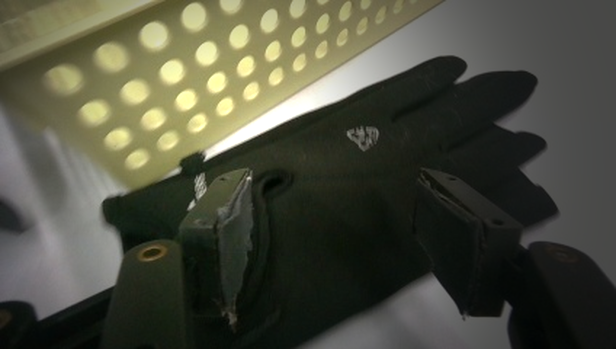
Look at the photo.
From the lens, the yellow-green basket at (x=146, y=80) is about 4 inches away.
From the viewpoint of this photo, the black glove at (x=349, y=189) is 5 inches away.
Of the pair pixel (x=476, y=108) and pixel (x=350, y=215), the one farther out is pixel (x=476, y=108).
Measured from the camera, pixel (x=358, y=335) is 4 inches away.
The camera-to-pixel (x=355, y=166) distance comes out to 6 inches.
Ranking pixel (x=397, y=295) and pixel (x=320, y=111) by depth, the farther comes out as pixel (x=320, y=111).
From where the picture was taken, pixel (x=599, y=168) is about 6 inches away.
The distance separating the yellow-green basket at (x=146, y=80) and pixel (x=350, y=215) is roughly 4 inches.
